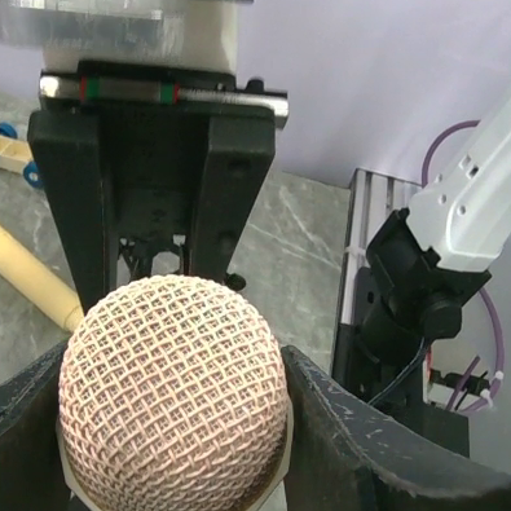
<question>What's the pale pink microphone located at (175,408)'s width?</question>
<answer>~4.8 centimeters</answer>
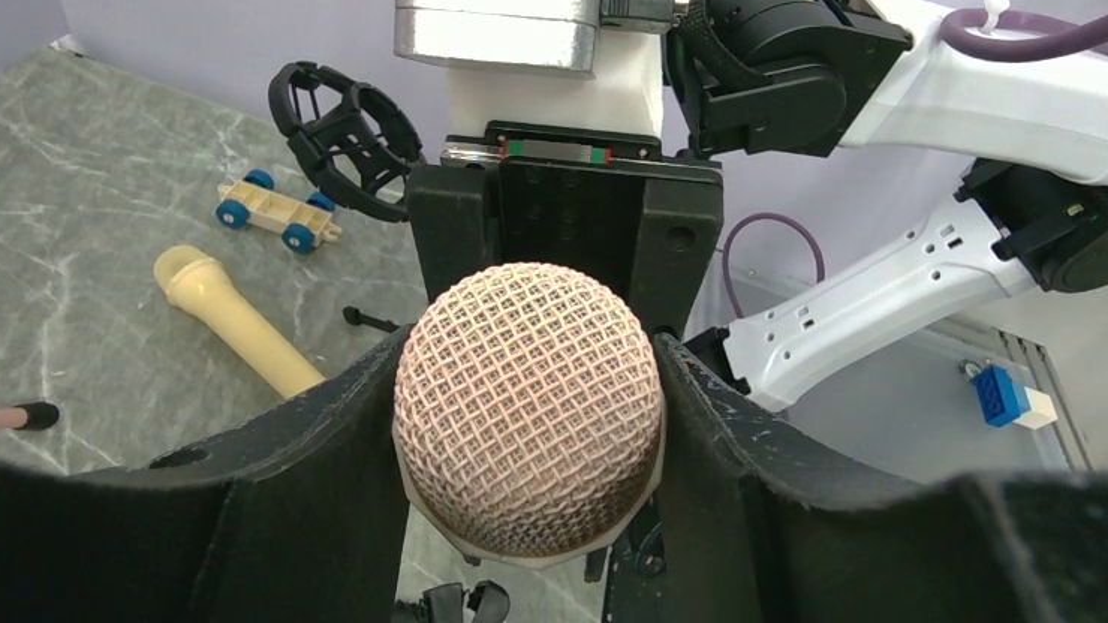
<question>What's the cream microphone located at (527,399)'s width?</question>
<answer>~4.6 centimeters</answer>
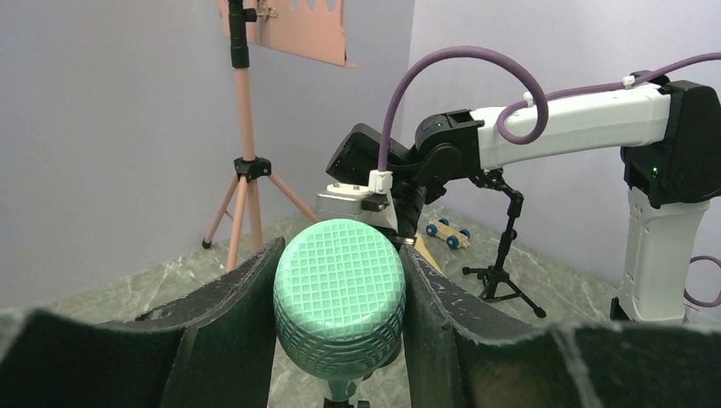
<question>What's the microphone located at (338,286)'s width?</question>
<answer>~4.3 centimeters</answer>
